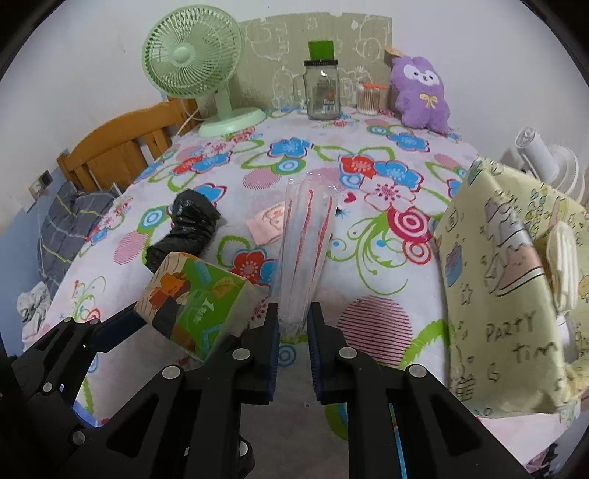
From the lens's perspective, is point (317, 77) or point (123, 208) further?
point (317, 77)

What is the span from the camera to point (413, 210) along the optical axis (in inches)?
8.67

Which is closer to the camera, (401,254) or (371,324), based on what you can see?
(371,324)

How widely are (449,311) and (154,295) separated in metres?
0.207

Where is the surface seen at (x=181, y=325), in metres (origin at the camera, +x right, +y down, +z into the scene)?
(-0.062, 0.041, 0.111)

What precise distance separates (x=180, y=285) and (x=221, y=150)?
12.90 inches

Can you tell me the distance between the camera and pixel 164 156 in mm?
417

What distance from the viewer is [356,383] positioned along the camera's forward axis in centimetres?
6.1

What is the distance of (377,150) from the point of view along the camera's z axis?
31.4cm

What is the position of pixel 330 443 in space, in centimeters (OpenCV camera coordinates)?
(2.3, 11.7, 10.1)

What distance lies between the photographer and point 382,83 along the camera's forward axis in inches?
17.04

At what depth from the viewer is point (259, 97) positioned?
51.7 centimetres

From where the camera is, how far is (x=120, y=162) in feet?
2.175

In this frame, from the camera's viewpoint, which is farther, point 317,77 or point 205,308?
point 317,77

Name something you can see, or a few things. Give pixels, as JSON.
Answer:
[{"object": "straw packet", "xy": [306, 251]}, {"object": "yellow box", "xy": [496, 294]}]

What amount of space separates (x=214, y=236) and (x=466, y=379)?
24.7 cm

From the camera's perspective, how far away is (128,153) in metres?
0.638

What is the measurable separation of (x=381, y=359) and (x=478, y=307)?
7.3 centimetres
